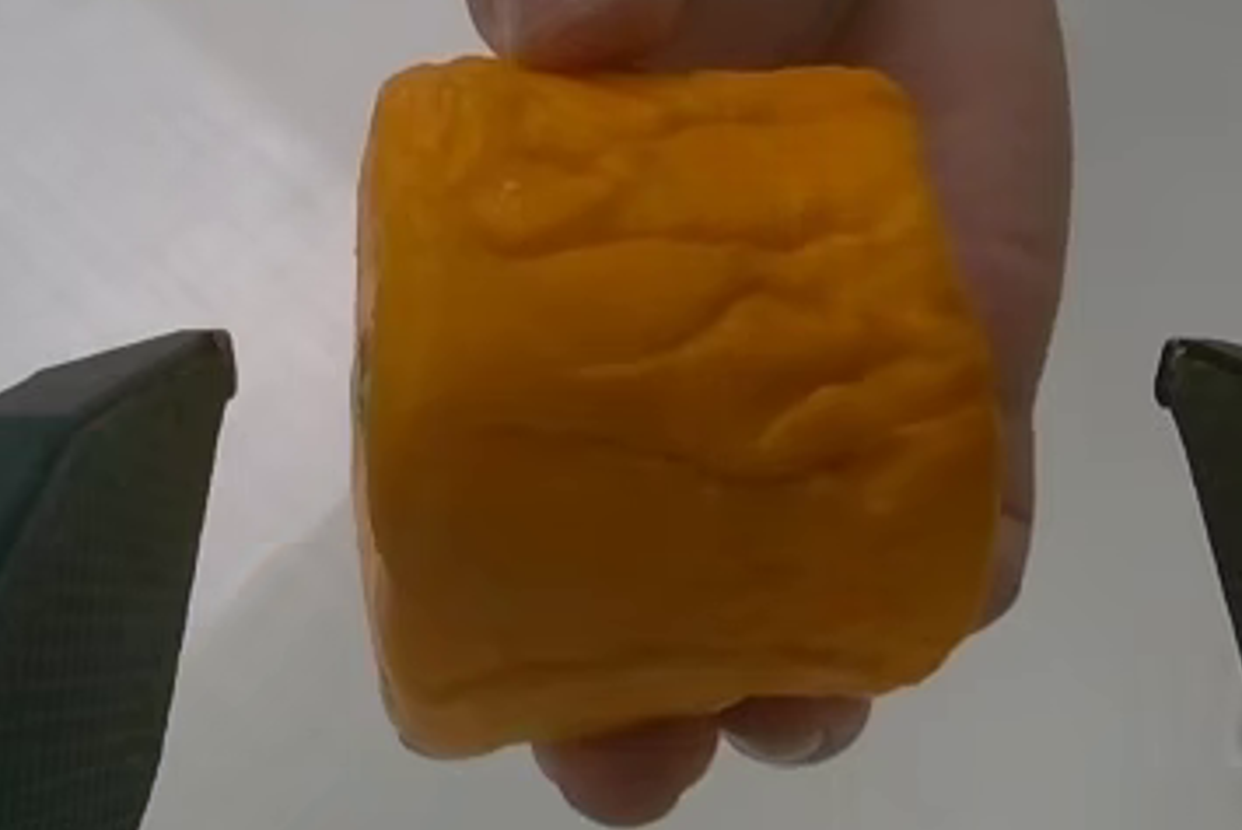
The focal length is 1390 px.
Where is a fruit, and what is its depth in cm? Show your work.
Location: (662, 386)
Endpoints: (355, 406), (998, 406)
Apparent size = 998 - 355 = 643 px
Real size ≈ 4.9 cm
Depth = focal length · real size / apparent size = 1390 · 4.9 / 643 = 10.6 cm
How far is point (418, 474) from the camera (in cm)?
10.1
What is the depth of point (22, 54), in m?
0.480
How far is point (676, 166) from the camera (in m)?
0.111
